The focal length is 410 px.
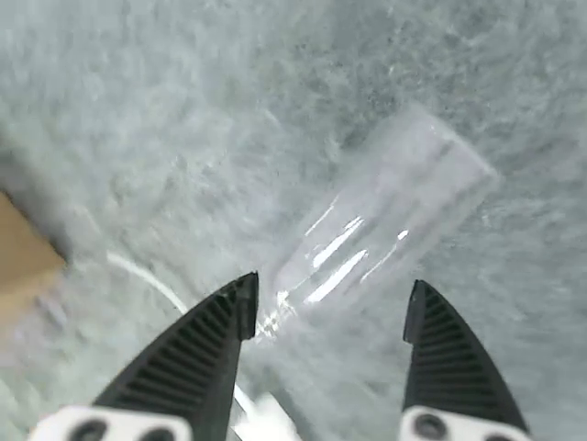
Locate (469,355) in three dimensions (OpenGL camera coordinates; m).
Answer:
(0.039, -0.031, -0.096)

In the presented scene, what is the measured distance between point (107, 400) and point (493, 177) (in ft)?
0.523

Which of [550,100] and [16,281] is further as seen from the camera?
[16,281]

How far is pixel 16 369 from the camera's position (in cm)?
23.2

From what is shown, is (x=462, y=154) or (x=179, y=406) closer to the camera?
(x=179, y=406)

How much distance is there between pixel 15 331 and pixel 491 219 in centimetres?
25.2

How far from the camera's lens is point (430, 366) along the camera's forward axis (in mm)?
93

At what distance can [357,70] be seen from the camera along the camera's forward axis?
7.10 inches

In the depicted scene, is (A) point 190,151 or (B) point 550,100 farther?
(A) point 190,151

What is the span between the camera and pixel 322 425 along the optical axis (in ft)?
0.655

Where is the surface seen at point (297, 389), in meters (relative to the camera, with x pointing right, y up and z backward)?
(-0.002, -0.081, -0.200)

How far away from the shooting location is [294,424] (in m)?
0.202

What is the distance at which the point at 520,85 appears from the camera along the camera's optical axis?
6.62 inches

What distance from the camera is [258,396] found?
0.670 feet

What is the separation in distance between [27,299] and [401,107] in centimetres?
20.6

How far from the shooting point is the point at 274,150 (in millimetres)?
191

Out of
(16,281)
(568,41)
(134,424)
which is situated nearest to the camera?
(134,424)

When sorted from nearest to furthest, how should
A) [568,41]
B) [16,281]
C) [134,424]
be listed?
1. [134,424]
2. [568,41]
3. [16,281]

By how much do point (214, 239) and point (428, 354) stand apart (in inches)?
5.07

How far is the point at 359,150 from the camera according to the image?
0.183 metres

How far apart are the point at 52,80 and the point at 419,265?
0.204 metres

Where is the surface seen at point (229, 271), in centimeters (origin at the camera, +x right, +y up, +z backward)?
(-3.5, -2.4, -20.1)
